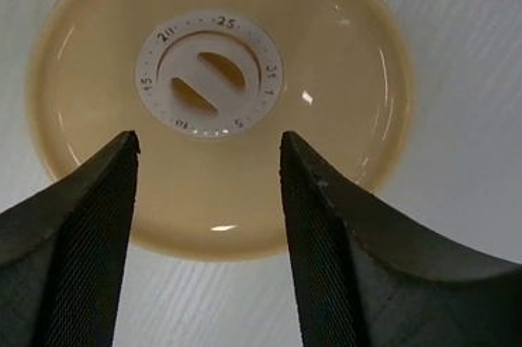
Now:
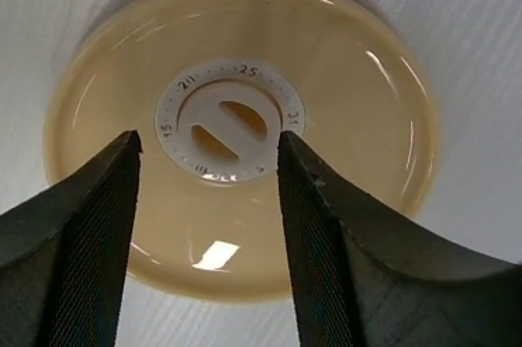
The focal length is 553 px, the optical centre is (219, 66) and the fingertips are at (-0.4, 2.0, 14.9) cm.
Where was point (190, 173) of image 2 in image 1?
[170, 128]
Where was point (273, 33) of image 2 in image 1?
out of view
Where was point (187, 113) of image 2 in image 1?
[167, 65]
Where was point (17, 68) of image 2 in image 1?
out of view
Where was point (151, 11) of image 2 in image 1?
out of view
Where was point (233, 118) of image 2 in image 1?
[211, 70]
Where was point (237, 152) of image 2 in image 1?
[216, 105]
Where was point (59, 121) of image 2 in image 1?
[39, 76]
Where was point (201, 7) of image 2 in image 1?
out of view
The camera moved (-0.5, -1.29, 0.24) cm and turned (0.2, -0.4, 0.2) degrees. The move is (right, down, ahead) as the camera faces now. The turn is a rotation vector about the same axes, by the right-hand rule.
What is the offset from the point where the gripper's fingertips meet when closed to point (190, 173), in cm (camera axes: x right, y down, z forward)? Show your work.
In image 1: (170, 128)
Lens distortion: small
Without the rotation = (170, 128) rotated by (-0.2, 0.4, -0.2) degrees = (174, 130)
Shift in y = 130 − 173 = -43 px
Pixels from centre = 130 − 66 = 64 px
Depth = (focal length × move down − pixels from centre × move ahead) / shift = (553 × (-1.29) − 64 × 0.24) / (-43) = (-713.37 − 15.36) / (-43) = -728.73 / (-43) = 16.9 cm
Right of the camera = (x − centre x) × depth / focal length = (190 − 219) × 16.9 / 553 = -0.9 cm
Down from the camera = (y − centre y) × depth / focal length = (173 − 66) × 16.9 / 553 = 3.3 cm
Offset = (right, down, depth) − fingertips = (-0.9, 3.3, 16.9) − (-0.4, 2.0, 14.9) = (-0.5, 1.3, 2.0) cm
Between the fingers? no
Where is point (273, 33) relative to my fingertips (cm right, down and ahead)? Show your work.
In image 1: out of view, so can't triangulate
Estimated depth ≈ 14.6 cm
Right of the camera = (x − centre x) × depth / focal length = (273 − 219) × 14.6 / 553 = 1.4 cm
Down from the camera = (y − centre y) × depth / focal length = (33 − 66) × 14.6 / 553 = -0.9 cm
Offset = (right, down, depth) − fingertips = (1.4, -0.9, 14.6) − (-0.4, 2.0, 14.9) = (1.8, -2.9, -0.3) cm
Between the fingers? no
